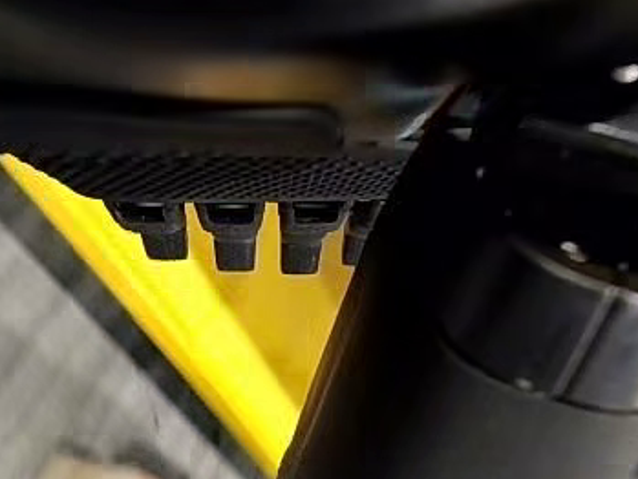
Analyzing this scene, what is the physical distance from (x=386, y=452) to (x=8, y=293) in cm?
76.6

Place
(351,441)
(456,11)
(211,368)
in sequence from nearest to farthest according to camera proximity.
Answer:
(456,11)
(351,441)
(211,368)

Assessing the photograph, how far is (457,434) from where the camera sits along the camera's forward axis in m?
0.07

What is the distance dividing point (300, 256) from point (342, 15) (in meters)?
0.12

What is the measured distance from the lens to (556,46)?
2.20 inches

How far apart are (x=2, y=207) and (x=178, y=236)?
0.66 metres

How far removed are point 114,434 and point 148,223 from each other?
0.80 metres

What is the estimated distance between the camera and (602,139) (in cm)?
6.3

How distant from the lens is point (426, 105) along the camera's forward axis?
64mm

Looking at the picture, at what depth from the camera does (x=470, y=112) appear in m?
0.07

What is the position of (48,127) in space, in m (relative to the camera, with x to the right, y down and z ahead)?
(-0.032, -0.013, 0.065)

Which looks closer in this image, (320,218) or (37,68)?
(37,68)

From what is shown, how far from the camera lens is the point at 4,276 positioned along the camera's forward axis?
0.71 m

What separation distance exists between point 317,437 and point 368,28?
0.06 m

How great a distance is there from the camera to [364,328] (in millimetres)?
73

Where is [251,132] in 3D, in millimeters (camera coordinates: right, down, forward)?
(-8, -13, 68)

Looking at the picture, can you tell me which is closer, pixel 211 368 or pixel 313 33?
pixel 313 33

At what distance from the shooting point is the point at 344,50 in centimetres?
5.6

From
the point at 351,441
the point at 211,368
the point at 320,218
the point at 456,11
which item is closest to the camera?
the point at 456,11

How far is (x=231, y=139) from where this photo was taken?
7.0cm

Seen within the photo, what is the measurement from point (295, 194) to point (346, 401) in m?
0.04

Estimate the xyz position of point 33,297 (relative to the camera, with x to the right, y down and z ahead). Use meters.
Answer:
(-0.397, 0.079, 0.740)

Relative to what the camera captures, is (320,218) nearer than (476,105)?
No
